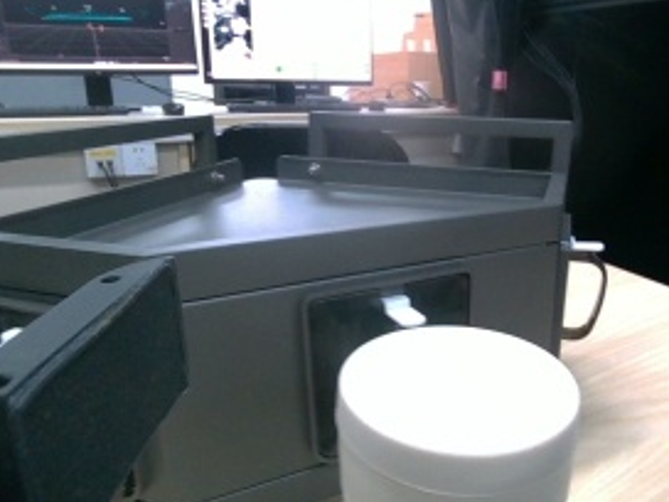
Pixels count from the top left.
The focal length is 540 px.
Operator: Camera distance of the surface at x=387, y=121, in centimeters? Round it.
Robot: About 45 centimeters from the camera.
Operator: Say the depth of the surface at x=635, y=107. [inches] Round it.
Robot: The surface at x=635, y=107 sits about 54 inches away.
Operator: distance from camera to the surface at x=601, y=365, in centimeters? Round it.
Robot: Maybe 36 centimeters.
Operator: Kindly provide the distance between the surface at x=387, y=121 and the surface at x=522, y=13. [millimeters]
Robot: Estimated: 1284 millimeters.
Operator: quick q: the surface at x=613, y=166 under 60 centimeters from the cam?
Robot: No
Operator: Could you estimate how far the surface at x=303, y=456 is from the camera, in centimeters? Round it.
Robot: About 27 centimeters from the camera.
